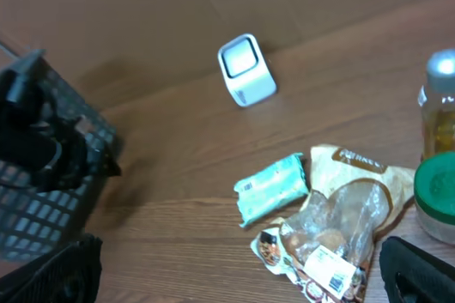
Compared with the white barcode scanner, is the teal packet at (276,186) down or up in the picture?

Down.

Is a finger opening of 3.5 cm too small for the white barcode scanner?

Yes.

